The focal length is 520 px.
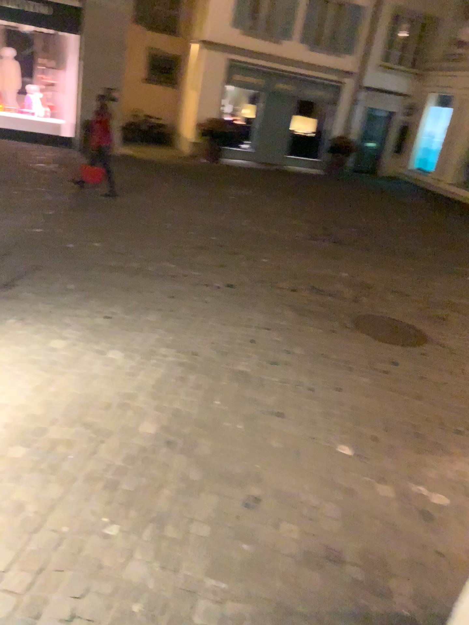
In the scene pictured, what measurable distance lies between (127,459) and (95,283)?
2539 mm

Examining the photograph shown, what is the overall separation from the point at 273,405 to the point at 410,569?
1363mm

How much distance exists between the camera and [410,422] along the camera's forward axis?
3527 mm

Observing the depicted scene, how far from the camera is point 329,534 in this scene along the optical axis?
2414 millimetres

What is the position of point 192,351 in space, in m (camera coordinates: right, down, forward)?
(-0.31, 0.35, 3.97)

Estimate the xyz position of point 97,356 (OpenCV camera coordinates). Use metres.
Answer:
(-0.94, 0.35, 3.59)

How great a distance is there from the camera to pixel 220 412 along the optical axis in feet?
10.6

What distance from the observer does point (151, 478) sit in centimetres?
256

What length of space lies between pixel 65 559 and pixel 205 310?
2939mm

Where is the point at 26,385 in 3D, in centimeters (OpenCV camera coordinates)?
(-124, 48, 311)

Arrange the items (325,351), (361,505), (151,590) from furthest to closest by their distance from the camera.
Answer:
(325,351) → (361,505) → (151,590)

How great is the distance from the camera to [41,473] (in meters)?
2.44

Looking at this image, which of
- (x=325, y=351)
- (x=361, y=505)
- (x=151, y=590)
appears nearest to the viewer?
(x=151, y=590)

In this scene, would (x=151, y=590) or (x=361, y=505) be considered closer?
(x=151, y=590)

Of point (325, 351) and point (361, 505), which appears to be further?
point (325, 351)

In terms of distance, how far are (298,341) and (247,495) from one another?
208cm

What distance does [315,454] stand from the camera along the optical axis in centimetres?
299

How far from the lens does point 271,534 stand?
7.72 ft

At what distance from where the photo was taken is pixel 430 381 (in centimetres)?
423

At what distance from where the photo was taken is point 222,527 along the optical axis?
234 centimetres

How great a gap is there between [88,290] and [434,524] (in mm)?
3352

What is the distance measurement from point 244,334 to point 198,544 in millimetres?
2356

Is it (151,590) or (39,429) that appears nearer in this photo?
(151,590)
